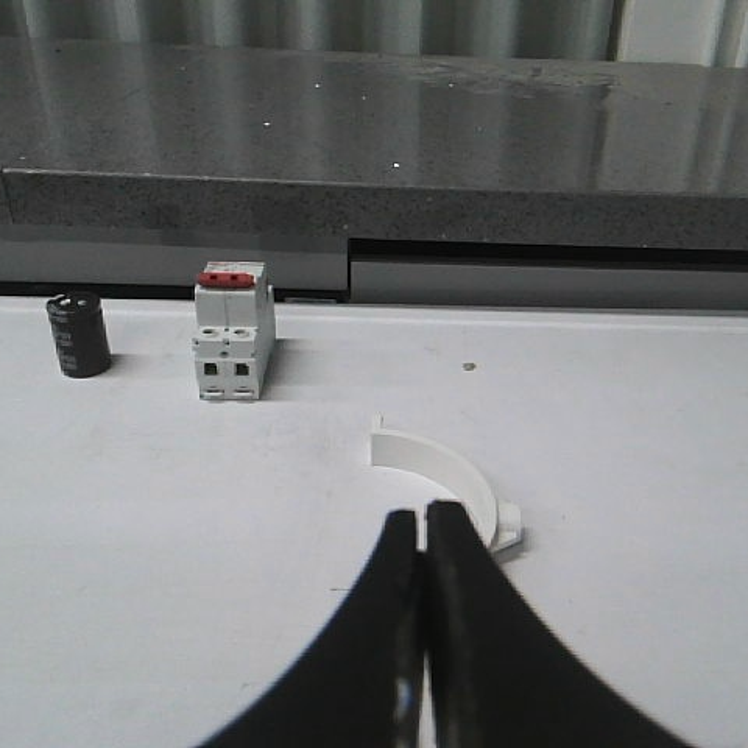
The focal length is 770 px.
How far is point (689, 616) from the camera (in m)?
0.33
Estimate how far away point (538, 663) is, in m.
0.07
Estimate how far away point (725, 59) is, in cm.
108.5
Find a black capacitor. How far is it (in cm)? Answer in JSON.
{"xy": [83, 354], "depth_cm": 46.6}
